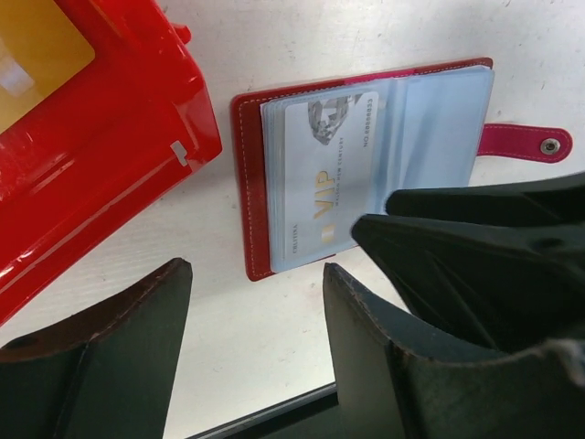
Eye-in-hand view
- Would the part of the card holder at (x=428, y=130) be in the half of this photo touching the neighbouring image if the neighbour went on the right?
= yes
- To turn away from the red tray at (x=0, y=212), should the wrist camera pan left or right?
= right
